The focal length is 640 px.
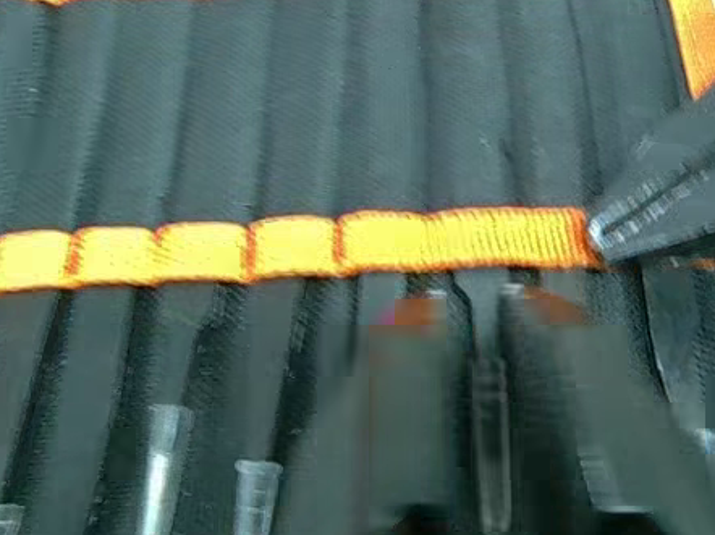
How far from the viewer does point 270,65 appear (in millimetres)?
134

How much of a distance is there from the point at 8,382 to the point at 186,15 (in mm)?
84

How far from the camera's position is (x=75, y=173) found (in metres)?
0.120

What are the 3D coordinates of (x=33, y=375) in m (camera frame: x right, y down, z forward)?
(-0.052, 0.017, 0.107)

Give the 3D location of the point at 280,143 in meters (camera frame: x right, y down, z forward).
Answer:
(-0.015, -0.024, 0.122)

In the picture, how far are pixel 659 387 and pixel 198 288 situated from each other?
78mm

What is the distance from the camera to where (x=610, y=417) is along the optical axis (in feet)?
0.204

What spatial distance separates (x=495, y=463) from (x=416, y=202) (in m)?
0.046

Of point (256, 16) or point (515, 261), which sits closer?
point (515, 261)

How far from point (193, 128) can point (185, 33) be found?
0.028 m

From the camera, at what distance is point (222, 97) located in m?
0.132

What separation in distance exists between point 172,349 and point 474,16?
9.2 centimetres

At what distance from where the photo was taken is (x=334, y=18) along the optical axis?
0.136 m

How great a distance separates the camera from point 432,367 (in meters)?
0.074

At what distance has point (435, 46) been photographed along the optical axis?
135 millimetres

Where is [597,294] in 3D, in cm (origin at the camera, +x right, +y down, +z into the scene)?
(4.0, 0.5, 10.4)

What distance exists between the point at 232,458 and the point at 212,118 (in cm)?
6.5

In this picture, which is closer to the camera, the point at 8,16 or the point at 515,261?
the point at 515,261

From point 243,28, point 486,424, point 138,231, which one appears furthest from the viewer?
point 243,28

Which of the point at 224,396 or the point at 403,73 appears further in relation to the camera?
the point at 403,73

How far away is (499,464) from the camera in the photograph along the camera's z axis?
0.294 ft

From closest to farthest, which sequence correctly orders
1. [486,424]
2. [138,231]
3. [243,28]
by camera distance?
[486,424] < [138,231] < [243,28]

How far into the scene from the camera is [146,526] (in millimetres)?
100
